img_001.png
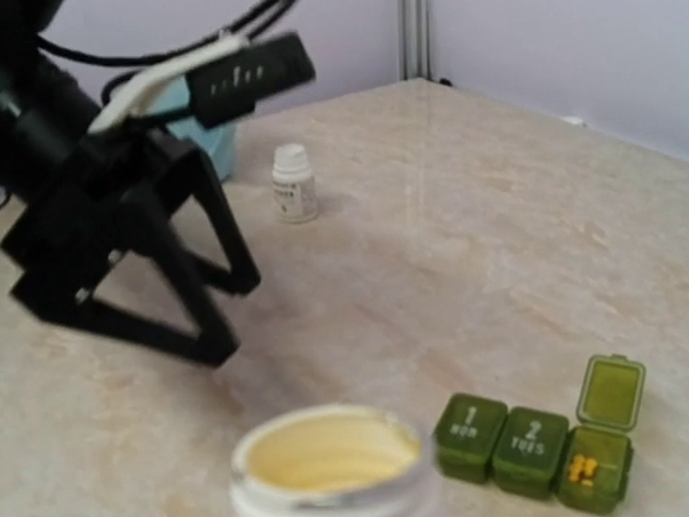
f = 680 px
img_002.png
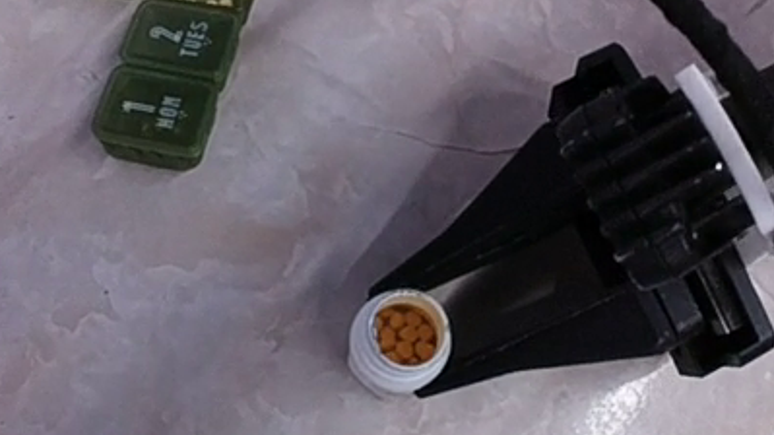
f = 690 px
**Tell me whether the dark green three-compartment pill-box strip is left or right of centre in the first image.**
Right

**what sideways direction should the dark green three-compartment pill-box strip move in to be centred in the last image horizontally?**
Right

